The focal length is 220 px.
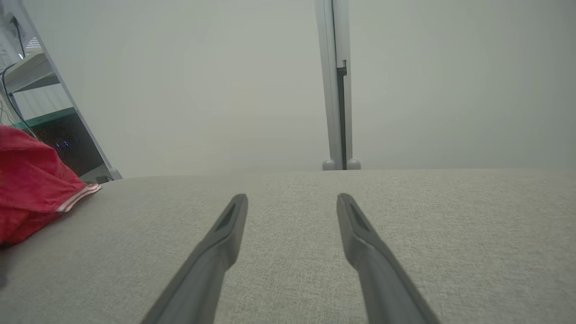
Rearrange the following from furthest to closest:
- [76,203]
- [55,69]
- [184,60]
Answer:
[55,69] > [184,60] > [76,203]

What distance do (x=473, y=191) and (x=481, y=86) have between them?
1.296ft

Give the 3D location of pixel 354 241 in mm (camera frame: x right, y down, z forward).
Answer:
(24, 22, 79)

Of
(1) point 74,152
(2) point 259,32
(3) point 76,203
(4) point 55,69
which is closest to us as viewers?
(3) point 76,203

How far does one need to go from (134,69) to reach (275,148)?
1.735 ft

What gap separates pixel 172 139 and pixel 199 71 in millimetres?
290

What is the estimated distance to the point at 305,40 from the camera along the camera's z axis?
0.54 meters

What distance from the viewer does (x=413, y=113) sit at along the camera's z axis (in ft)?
1.82

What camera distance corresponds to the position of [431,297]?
147 millimetres

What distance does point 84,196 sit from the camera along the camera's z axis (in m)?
0.44

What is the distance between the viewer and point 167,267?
0.21m

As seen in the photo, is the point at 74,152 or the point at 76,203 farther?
the point at 74,152

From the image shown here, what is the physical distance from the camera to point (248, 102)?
66.6 centimetres

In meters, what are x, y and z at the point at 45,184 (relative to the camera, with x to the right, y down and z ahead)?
(-0.395, 0.006, 0.345)

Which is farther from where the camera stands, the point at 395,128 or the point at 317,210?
the point at 395,128

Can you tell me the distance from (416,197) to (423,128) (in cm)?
40.0

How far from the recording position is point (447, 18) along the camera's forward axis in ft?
1.45

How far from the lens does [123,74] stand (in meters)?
0.73

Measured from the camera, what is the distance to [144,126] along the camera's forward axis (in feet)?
2.72

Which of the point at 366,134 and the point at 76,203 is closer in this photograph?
the point at 76,203

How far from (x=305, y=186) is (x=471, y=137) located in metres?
0.50

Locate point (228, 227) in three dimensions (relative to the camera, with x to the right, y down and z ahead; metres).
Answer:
(-0.023, 0.018, 0.085)

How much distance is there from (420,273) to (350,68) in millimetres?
519
